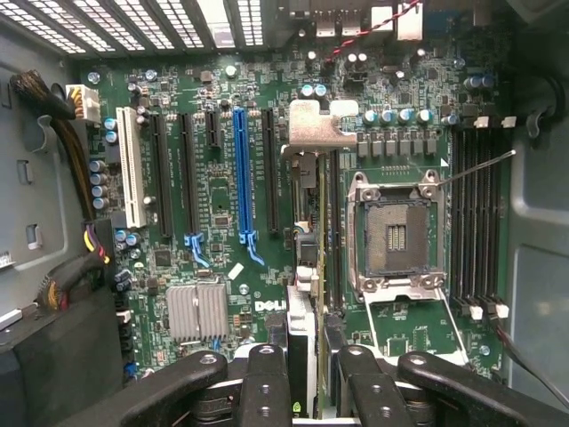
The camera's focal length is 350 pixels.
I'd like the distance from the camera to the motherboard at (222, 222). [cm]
26.8 centimeters
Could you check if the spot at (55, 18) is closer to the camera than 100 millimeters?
Nope
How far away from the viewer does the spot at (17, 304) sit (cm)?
19.2 centimeters
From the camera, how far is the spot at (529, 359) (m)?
0.262 meters
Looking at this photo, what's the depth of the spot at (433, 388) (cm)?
9.3 centimeters
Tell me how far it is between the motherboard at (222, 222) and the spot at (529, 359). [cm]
25.5 centimeters
